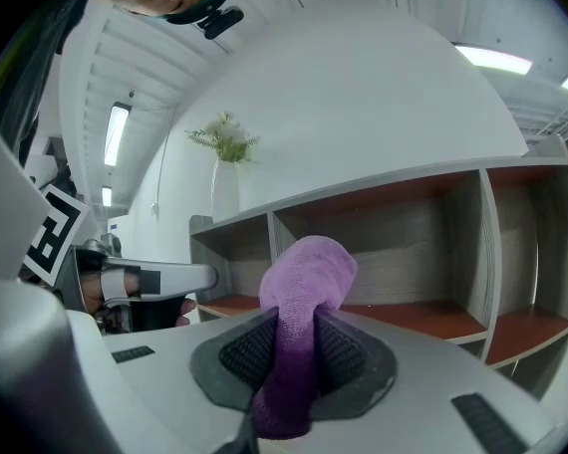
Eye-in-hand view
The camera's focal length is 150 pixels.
- Work out which of the cloth at [301, 320] and the red shelf floor at [416, 318] is closer to the camera.
- The cloth.
- What's the distance to the point at [209, 179] from the camera position? Measure in cm.
- Approximately 62.3 cm.
- Straight-line distance, the red shelf floor at [416, 318] to the cloth at [301, 320]? Measure in cm.
- Approximately 22.8 cm.
- Estimate the camera's range to the point at [270, 108]. Measure in cm.
- Approximately 46.8 cm.
- Tell me the distance from the viewpoint to the point at [342, 239]. Measure in cm.
- Approximately 31.3 cm.
